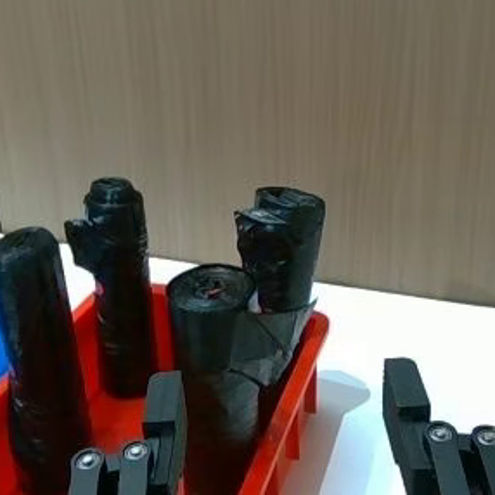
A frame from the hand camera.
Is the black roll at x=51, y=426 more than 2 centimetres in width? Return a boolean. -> true
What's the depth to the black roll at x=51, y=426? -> 38.9 centimetres
